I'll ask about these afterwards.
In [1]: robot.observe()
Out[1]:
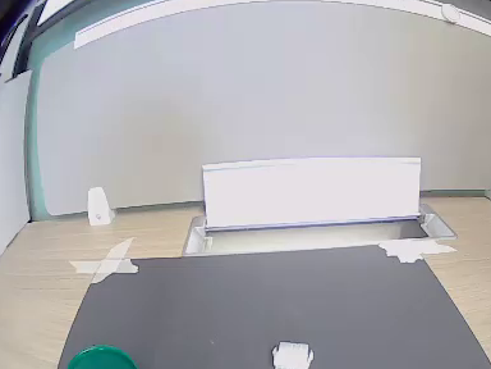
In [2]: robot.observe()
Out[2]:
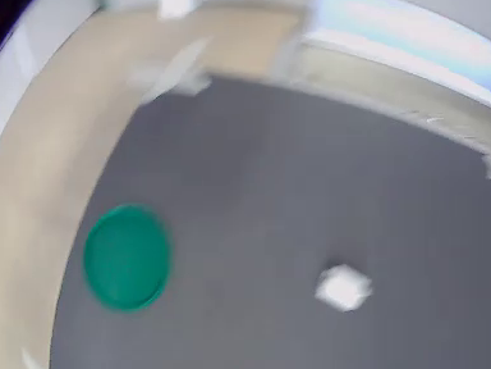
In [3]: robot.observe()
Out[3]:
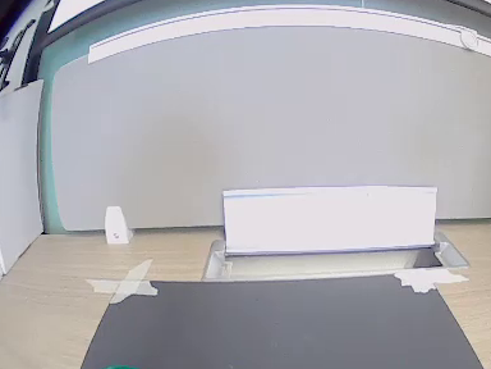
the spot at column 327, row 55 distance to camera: 44.7 cm
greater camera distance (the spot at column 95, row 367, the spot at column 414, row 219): the spot at column 414, row 219
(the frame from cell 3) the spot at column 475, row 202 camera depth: 48.6 cm
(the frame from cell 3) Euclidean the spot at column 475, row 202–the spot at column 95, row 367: 58.9 cm
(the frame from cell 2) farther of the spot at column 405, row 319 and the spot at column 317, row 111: the spot at column 317, row 111
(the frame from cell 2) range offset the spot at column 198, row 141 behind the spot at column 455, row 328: 9.4 cm
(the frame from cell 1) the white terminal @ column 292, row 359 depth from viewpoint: 24.4 cm
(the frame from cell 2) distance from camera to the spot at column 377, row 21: 32.9 cm
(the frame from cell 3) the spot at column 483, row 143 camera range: 45.2 cm
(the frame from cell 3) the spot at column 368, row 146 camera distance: 48.2 cm
